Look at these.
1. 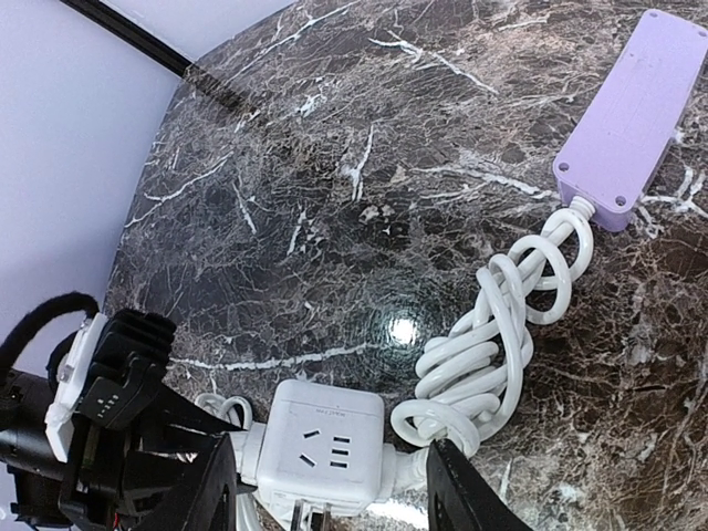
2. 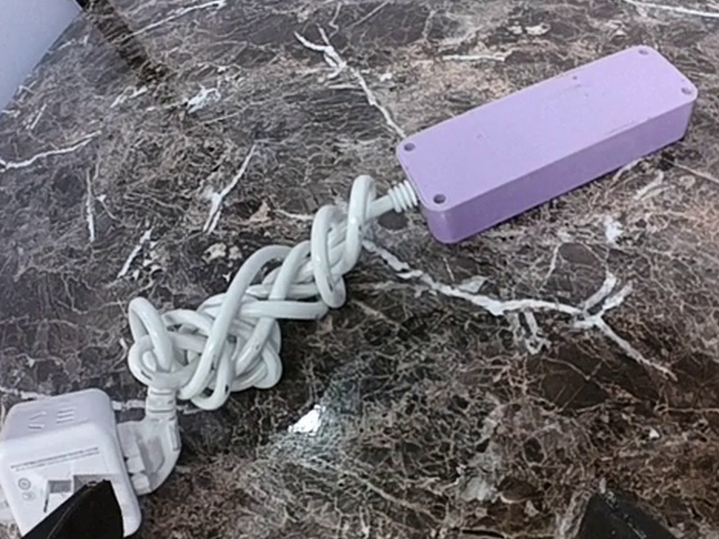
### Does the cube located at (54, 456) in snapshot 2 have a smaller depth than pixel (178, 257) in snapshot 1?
yep

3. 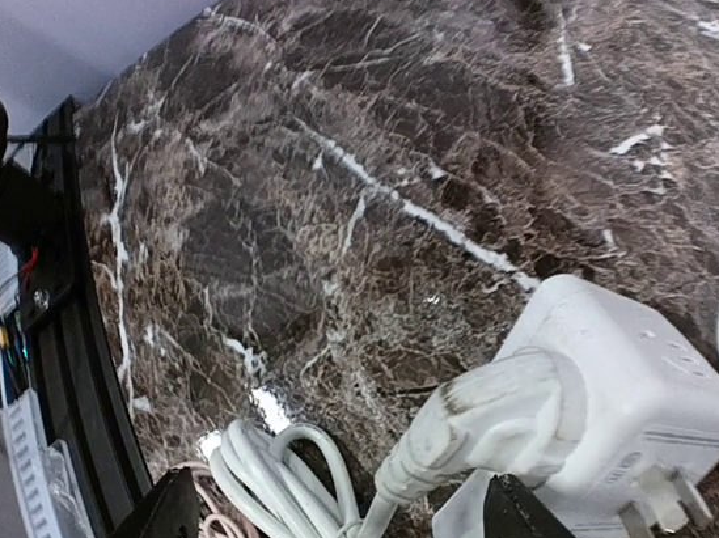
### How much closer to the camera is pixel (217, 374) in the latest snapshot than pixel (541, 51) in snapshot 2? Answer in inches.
3.5

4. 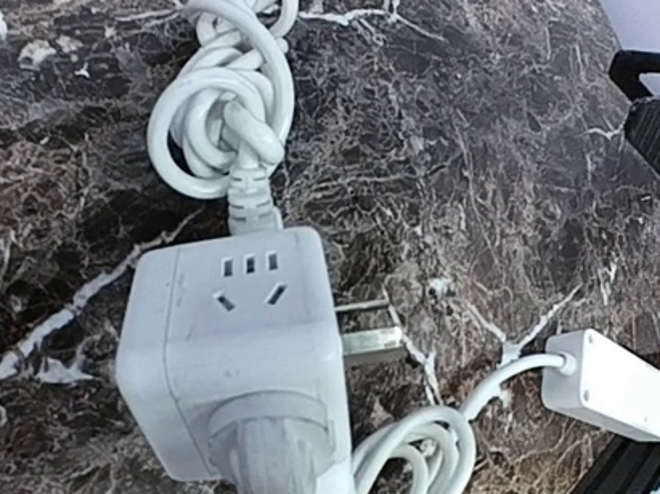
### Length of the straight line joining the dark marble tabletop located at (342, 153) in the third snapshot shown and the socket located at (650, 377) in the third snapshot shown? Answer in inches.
8.3

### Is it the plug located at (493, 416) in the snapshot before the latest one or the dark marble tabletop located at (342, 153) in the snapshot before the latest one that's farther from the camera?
dark marble tabletop

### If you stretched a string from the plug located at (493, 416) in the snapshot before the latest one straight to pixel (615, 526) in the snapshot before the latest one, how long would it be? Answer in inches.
2.4

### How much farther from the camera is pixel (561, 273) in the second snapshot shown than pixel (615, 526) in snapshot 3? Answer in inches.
5.4

